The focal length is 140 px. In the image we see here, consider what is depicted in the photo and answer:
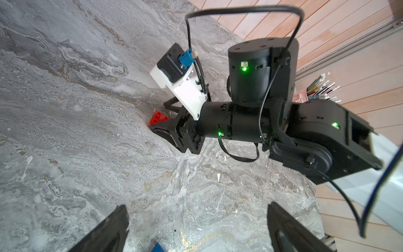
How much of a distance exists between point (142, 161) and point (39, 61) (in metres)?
0.213

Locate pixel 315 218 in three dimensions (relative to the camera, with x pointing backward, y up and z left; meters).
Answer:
(-0.546, -0.325, -0.458)

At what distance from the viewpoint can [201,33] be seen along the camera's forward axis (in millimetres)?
432

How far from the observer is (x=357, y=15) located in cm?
49.6

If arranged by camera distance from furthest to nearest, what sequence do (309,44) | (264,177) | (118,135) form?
(309,44) > (264,177) > (118,135)

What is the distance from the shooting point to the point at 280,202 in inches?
17.74

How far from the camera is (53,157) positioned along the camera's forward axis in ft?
0.658

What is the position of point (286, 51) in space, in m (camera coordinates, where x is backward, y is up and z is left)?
(-0.129, 0.066, -0.081)

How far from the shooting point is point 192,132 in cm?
21.4

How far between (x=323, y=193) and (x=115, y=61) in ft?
2.904

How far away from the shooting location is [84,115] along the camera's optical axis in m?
0.231

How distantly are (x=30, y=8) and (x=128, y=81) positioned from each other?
0.167m

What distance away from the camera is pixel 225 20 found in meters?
0.488

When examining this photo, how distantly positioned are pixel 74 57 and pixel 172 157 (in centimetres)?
23.8

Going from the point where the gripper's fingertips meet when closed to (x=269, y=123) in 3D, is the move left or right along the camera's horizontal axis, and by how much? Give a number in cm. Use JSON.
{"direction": "right", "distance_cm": 8.2}

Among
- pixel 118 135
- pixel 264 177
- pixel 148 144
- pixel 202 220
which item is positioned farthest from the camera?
pixel 264 177

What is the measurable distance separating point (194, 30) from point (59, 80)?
350mm

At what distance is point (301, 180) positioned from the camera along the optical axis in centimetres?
55.2

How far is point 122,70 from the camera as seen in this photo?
0.280m

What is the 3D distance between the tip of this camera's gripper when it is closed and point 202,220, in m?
0.240

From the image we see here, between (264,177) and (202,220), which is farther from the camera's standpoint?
(264,177)

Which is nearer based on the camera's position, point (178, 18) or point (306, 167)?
point (306, 167)

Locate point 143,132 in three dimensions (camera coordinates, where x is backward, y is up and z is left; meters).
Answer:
(-0.274, -0.008, 0.106)

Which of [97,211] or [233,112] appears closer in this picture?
[233,112]

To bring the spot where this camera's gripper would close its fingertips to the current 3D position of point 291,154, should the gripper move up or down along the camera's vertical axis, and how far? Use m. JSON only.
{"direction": "up", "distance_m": 0.025}

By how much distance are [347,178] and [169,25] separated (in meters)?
0.441

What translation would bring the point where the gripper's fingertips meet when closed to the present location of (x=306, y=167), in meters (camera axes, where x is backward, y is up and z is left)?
(-0.049, 0.014, -0.111)
